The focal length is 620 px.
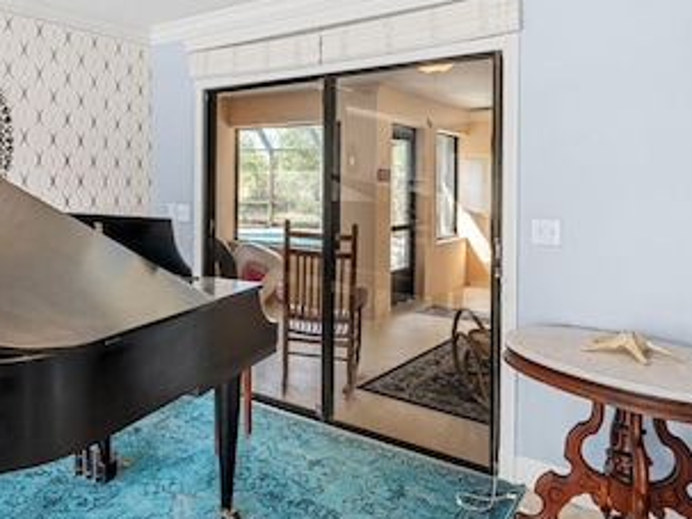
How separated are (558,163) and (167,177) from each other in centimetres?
245

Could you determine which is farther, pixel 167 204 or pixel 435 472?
pixel 167 204

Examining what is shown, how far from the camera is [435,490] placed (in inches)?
121

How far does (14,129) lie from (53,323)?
224 centimetres

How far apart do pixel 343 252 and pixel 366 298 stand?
0.28 metres

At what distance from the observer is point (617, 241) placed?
2.91 metres

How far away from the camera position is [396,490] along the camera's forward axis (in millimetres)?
3025

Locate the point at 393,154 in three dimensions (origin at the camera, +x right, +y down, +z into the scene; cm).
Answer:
(23, -58, 340)

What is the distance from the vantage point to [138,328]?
1.70 meters

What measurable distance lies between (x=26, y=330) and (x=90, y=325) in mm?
190

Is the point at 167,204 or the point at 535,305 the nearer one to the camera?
the point at 535,305

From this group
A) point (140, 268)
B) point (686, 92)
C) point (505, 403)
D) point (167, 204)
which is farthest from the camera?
point (167, 204)

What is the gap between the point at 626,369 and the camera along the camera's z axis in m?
2.38

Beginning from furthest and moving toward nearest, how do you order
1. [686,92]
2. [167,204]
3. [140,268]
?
[167,204], [686,92], [140,268]

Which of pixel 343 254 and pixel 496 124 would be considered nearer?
pixel 496 124

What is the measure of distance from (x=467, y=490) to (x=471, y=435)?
1.15 ft

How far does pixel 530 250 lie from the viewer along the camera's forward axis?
3.08m

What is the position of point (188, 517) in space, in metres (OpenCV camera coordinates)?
(-0.66, 1.04, 2.57)

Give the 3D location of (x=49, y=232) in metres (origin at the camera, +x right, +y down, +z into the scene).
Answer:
(-0.96, -0.08, 1.85)

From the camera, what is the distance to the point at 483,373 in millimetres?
3360

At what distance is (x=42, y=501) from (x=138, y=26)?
9.79 feet

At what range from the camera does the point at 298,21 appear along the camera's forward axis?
350 cm

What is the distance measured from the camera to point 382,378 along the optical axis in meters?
3.73
